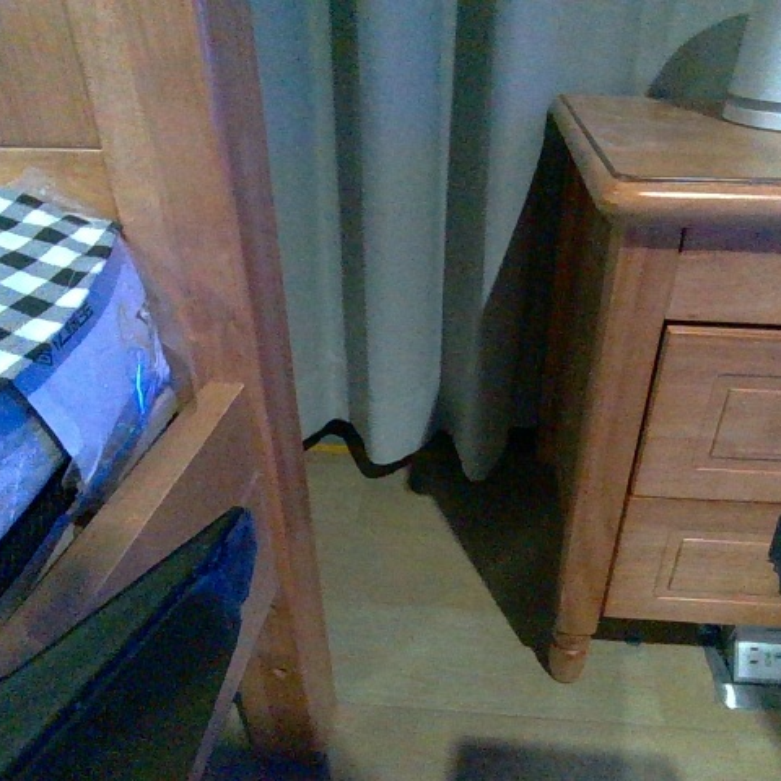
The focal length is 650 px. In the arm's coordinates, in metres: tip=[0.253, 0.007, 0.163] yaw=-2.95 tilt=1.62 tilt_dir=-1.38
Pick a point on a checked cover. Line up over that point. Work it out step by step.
Checked cover: pixel (5, 293)
Going straight down, the gripper lands: below the image
Offset right in the image ≈ -0.184 m
Offset up in the image ≈ 0.164 m
Image right, in the arm's axes = (cos(yaw), sin(yaw)) = (cos(-2.95), sin(-2.95)) = (-0.982, -0.190)
Image up, in the arm's axes = (-sin(yaw), cos(yaw)) = (0.190, -0.982)
Move = offset right × image right + offset up × image up = -0.184 × (-0.982, -0.190) + 0.164 × (0.190, -0.982) = (0.212, -0.126) m
New position = tip + move = (0.253, 0.007) + (0.212, -0.126) = (0.465, -0.119) m
Length of the move = √(0.212² + (-0.126)²) = 0.247 m
Lined up already (within 0.02 m)? 0.247 ≥ 0.02, so no
